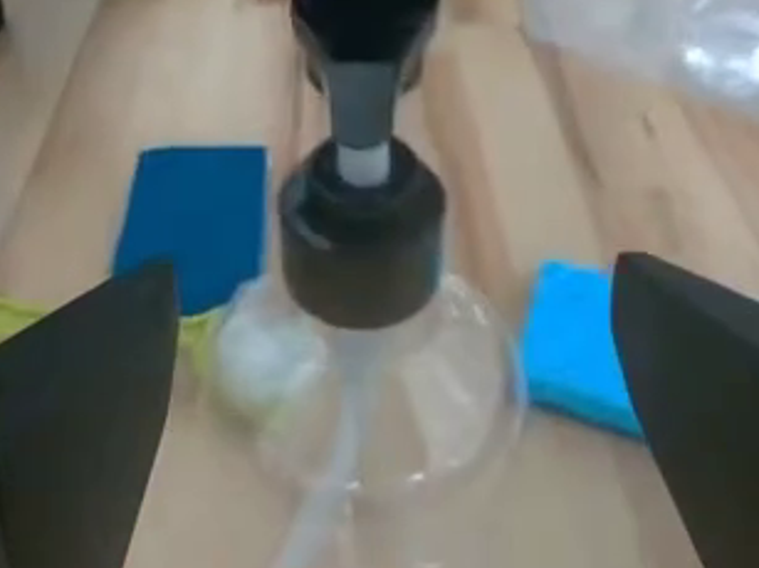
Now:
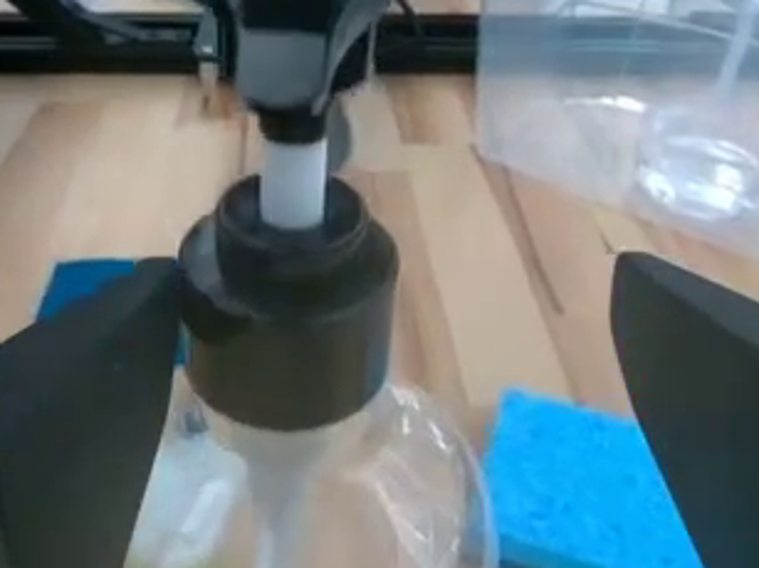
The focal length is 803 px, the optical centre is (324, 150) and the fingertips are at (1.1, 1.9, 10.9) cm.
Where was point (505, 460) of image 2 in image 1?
[543, 320]
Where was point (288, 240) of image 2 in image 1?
[361, 196]
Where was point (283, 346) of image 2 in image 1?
[356, 270]
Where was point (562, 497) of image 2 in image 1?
[590, 351]
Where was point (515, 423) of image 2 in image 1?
[552, 290]
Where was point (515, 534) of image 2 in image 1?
[550, 380]
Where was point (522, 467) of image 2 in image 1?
[558, 326]
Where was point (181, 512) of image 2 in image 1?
[284, 378]
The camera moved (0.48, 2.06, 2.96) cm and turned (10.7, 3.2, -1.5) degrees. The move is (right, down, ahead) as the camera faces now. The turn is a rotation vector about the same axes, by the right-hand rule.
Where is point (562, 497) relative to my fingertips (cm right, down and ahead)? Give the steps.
In image 1: (590, 351)
Lens distortion: small, but the parallax is too slight for a reliable depth
Depth by eye ≈ 25.2 cm
Right of the camera = (x - centre x) * depth / focal length = (562 - 324) * 25.2 / 803 = 7.5 cm
Down from the camera = (y - centre y) * depth / focal length = (497 - 150) * 25.2 / 803 = 10.9 cm
Offset = (right, down, depth) - fingertips = (7.5, 10.9, 25.2) - (1.1, 1.9, 10.9) = (6.4, 9.0, 14.3) cm
Between the fingers? no
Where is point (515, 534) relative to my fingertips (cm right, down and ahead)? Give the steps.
In image 1: (550, 380)
Lens distortion: small, but the parallax is too slight for a reliable depth
Depth by eye ≈ 23.9 cm
Right of the camera = (x - centre x) * depth / focal length = (515 - 324) * 23.9 / 803 = 5.7 cm
Down from the camera = (y - centre y) * depth / focal length = (534 - 150) * 23.9 / 803 = 11.4 cm
Offset = (right, down, depth) - fingertips = (5.7, 11.4, 23.9) - (1.1, 1.9, 10.9) = (4.6, 9.5, 13.0) cm
Between the fingers? no
